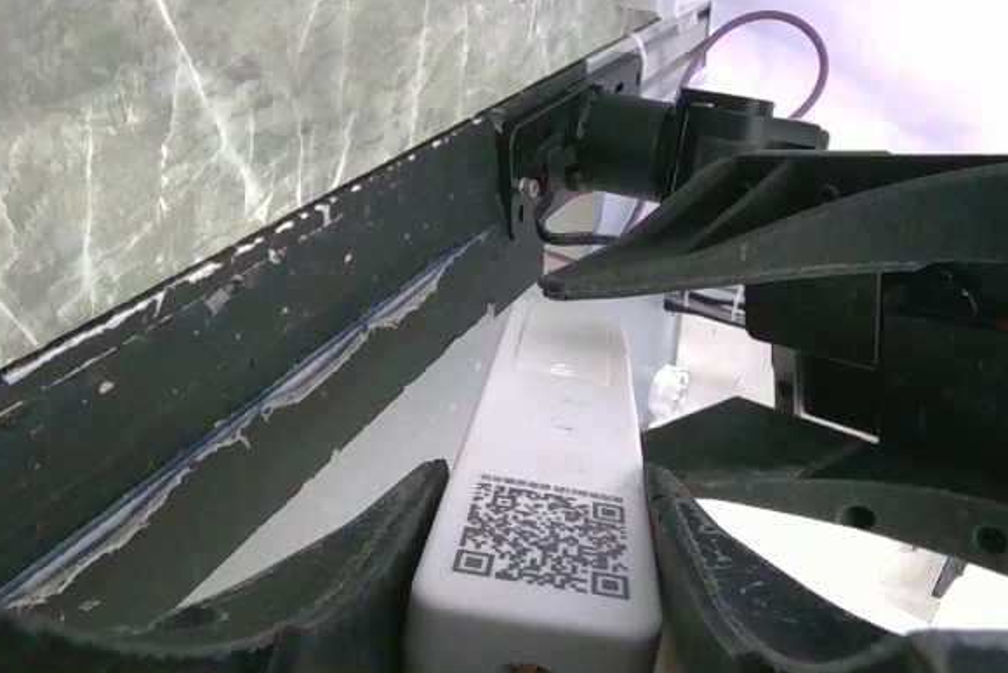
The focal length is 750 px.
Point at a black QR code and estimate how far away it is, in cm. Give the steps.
Position in the image: (544, 529)
Opposite edges: (467, 522), (627, 548)
Apparent span = √((627 − 467)² + (548 − 522)²) = 162 px
True span ≈ 2.4 cm
Depth = focal length × true span ÷ apparent span = 750 × 2.4 ÷ 162 = 11.1 cm
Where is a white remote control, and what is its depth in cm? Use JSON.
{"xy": [534, 595], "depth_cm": 8.3}
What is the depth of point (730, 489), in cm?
20.3
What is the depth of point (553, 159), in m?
0.45
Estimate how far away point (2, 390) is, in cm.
20.9
